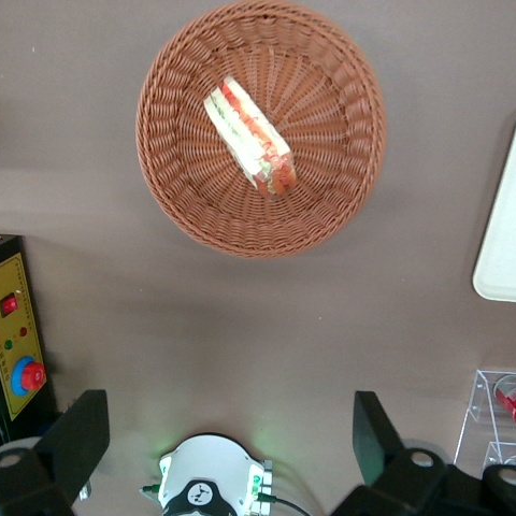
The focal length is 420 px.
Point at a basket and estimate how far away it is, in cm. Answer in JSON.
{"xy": [337, 161], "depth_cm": 54.3}
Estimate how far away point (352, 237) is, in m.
0.586
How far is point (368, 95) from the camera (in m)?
0.468
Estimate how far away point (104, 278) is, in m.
0.636
